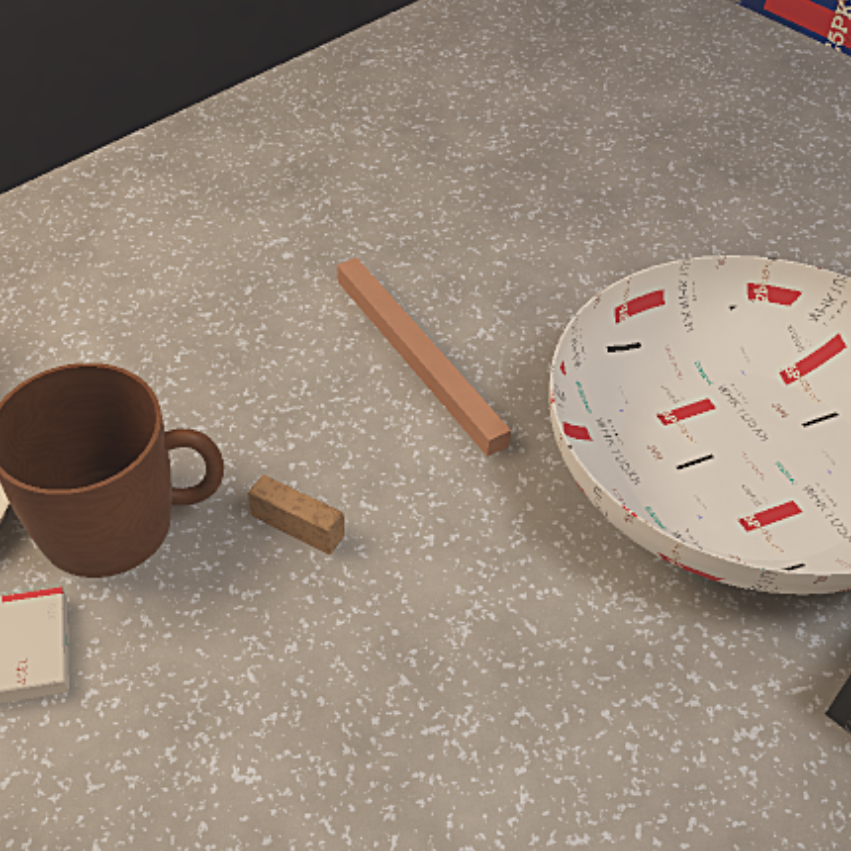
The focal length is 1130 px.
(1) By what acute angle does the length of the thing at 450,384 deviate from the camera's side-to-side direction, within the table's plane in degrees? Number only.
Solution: 58
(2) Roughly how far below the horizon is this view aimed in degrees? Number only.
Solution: 48
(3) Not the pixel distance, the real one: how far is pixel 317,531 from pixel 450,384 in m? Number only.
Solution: 0.135
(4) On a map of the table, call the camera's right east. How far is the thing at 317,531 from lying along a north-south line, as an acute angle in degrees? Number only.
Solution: 63
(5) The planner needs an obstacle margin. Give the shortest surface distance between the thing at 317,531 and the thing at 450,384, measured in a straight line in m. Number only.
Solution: 0.101
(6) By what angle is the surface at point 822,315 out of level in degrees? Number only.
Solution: 57
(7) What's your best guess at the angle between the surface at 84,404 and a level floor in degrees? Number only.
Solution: 87
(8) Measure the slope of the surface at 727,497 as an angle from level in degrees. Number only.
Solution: 0
